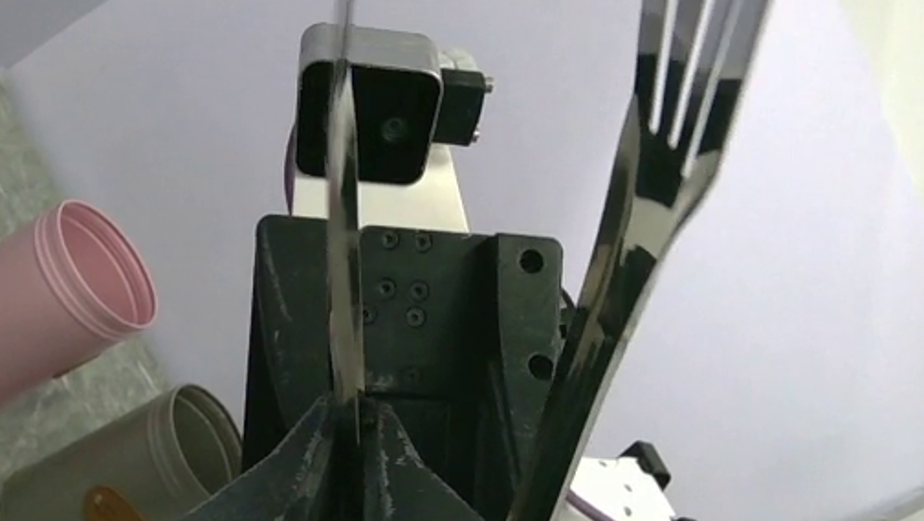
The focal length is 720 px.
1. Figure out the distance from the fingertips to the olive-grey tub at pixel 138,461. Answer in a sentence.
The gap is 39.2 centimetres.
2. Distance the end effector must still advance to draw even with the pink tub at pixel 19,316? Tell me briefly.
23.2 centimetres or so.
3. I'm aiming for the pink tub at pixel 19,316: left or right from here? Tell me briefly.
Hmm, left.
